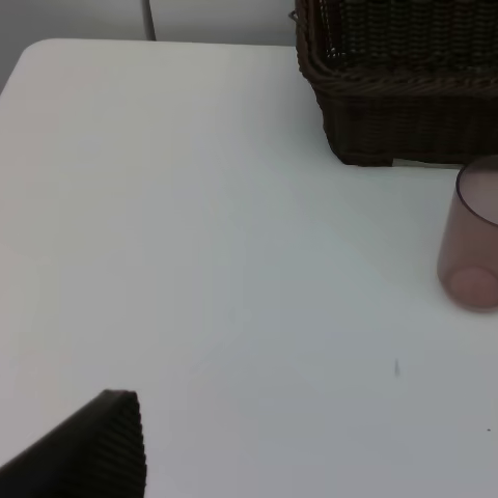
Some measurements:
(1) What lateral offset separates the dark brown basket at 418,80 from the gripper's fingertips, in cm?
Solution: Right: 6.3 centimeters
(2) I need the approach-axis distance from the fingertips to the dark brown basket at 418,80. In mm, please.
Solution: ~367 millimeters
